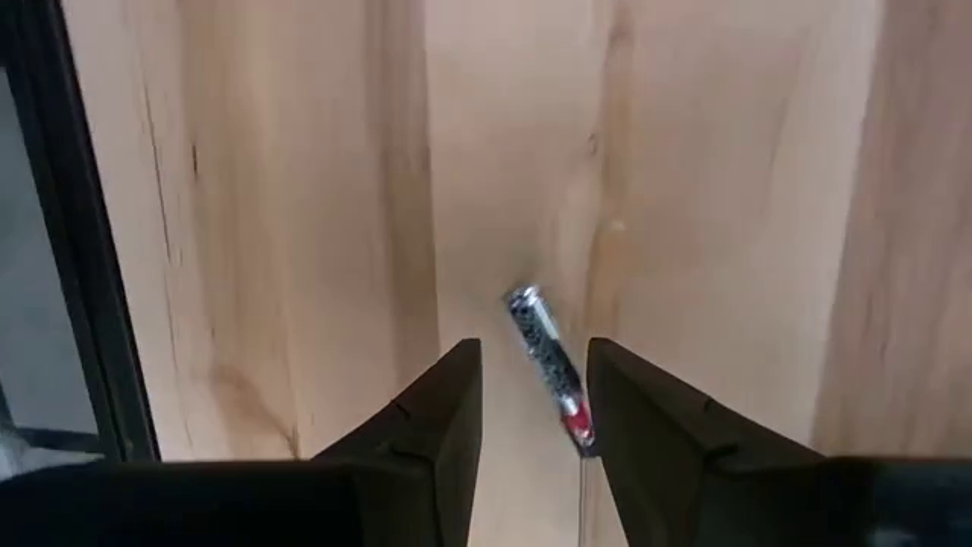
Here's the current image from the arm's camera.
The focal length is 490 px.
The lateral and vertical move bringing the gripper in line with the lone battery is 1 millimetre to the right and 5 millimetres down.
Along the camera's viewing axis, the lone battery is 117 millimetres out.
